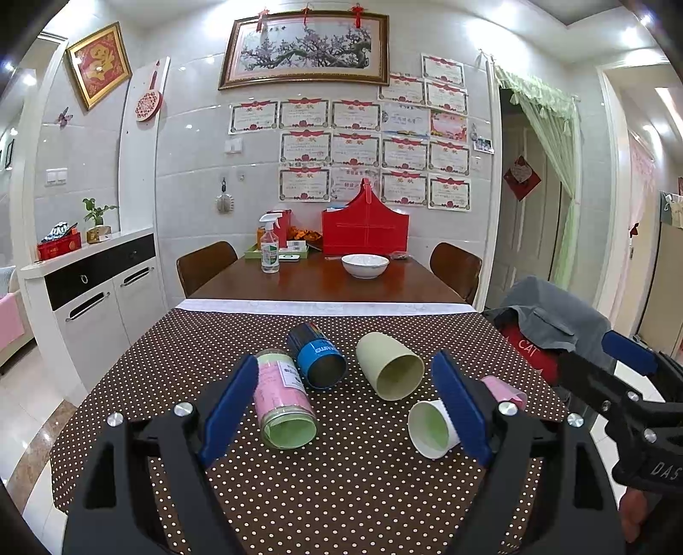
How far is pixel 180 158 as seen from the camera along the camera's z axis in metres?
1.196

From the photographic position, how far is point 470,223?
1441mm

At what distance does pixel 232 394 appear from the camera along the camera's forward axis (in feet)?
0.278

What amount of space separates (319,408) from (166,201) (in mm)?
1537

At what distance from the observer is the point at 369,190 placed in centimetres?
115.7

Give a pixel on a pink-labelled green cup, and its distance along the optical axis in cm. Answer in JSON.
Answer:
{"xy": [284, 404], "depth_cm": 26.7}

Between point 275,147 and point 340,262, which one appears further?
point 275,147

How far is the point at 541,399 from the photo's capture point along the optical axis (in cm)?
31.8

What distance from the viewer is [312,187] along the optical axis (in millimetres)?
1327

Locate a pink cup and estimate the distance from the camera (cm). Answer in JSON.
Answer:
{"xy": [502, 391], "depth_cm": 28.2}

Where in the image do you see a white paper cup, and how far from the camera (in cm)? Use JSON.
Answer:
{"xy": [429, 429], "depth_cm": 28.8}

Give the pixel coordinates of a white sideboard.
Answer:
(86, 295)

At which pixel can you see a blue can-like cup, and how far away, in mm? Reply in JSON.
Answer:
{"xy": [318, 361], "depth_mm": 369}

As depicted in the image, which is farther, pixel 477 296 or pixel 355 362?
pixel 477 296

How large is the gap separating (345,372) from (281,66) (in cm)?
154.7

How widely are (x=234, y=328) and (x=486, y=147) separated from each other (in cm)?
163.3

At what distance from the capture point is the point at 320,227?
4.586 feet

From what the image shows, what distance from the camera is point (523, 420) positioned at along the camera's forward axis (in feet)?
0.202

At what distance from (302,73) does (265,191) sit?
0.717 m

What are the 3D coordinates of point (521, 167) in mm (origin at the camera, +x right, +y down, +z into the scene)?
(1631, -1076, 1841)

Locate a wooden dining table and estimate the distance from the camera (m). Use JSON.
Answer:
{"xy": [325, 286], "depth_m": 0.819}

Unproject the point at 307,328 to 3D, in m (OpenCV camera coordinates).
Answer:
(-0.059, 0.072, 0.436)

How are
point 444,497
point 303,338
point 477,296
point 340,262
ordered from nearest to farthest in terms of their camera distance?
point 444,497 < point 303,338 < point 340,262 < point 477,296
